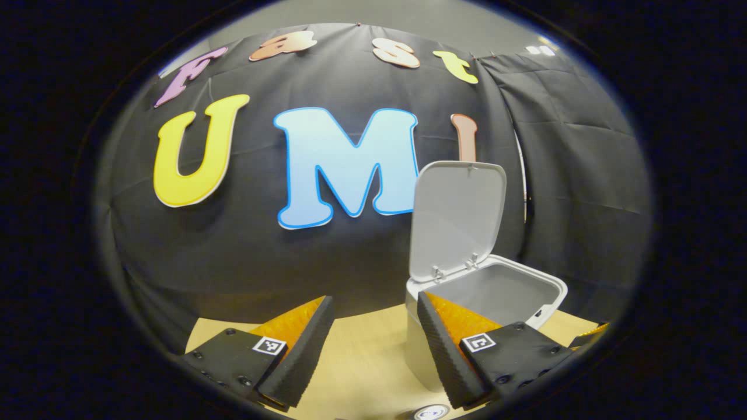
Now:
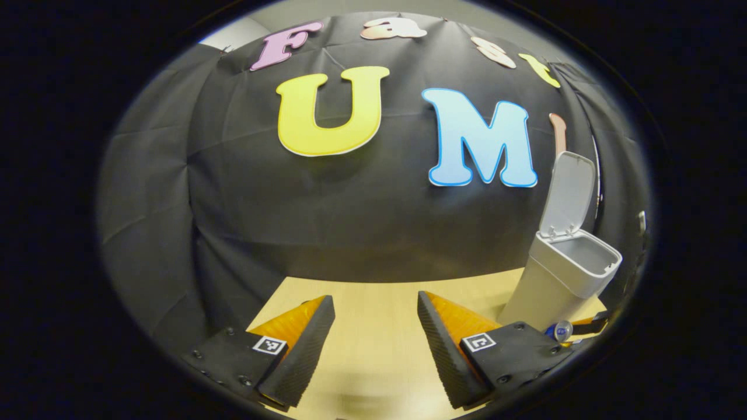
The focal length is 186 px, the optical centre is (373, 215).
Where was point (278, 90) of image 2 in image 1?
[159, 133]
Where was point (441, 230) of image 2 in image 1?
[311, 274]
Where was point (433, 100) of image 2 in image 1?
[285, 125]
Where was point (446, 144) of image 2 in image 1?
[296, 178]
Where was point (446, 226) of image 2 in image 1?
[315, 269]
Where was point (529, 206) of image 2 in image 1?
hidden
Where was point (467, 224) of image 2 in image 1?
[340, 264]
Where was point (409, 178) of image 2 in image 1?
[261, 222]
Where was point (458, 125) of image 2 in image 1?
[314, 151]
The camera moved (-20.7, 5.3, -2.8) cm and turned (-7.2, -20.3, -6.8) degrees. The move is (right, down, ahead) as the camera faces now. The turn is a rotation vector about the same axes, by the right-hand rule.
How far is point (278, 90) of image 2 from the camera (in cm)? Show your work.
Same point in image 1: (159, 133)
Lens distortion: too large to triangulate
Depth ≈ 39.4 cm
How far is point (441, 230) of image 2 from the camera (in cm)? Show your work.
Same point in image 1: (311, 274)
Lens distortion: too large to triangulate
Depth ≈ 51.5 cm
